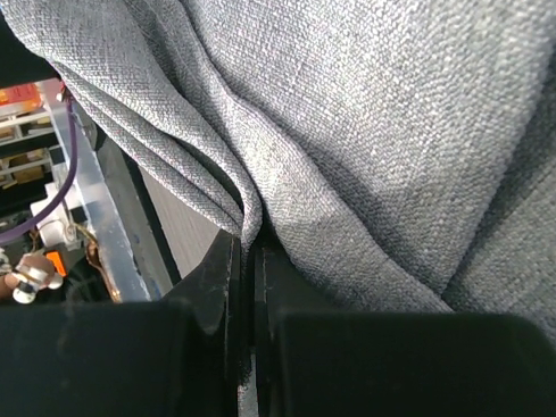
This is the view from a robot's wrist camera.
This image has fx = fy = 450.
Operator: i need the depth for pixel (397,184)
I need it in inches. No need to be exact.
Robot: 4 inches
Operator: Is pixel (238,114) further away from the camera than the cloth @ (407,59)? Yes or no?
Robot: yes
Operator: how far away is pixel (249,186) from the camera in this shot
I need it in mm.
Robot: 123 millimetres
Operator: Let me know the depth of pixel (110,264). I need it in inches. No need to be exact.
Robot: 27 inches
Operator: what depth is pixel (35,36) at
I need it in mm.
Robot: 121 millimetres
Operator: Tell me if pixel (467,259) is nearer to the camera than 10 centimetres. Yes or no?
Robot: yes
